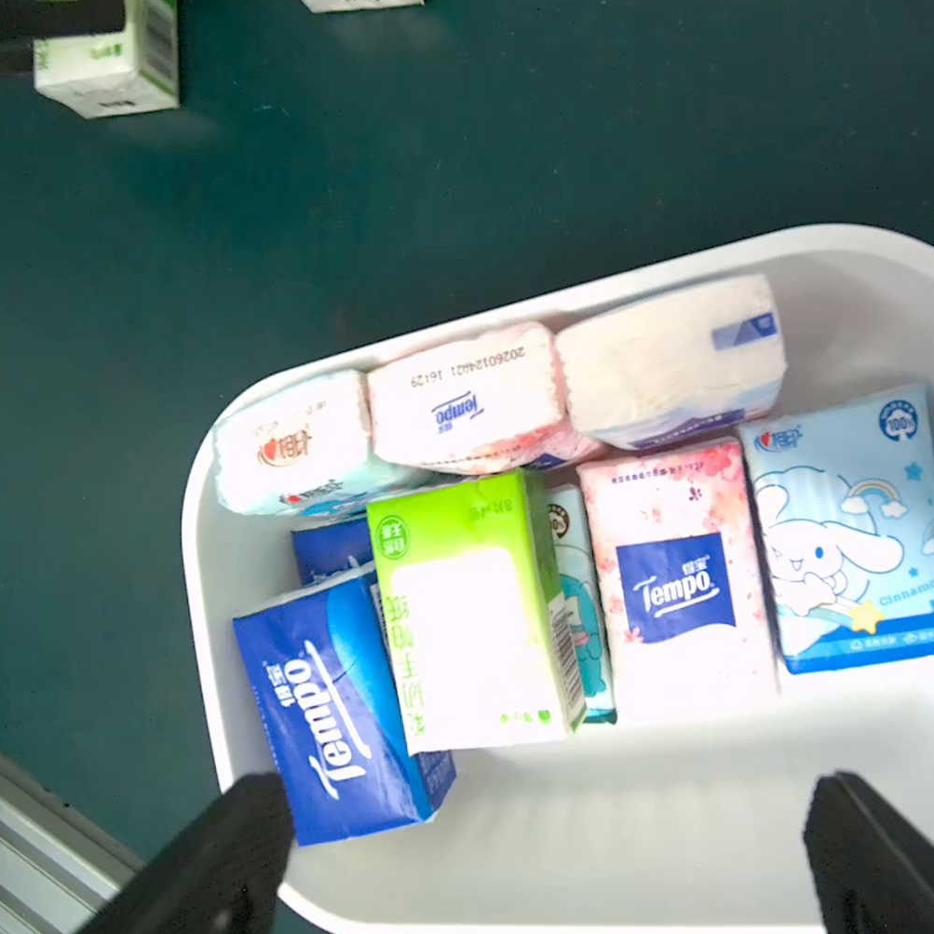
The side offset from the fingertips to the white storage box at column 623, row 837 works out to 2.9 cm to the right.
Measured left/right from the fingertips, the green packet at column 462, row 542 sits 2.3 cm to the left.
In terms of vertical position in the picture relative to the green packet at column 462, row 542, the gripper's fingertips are further down.
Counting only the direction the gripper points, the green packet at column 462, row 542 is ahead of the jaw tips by 9.4 cm.
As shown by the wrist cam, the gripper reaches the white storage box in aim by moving down.
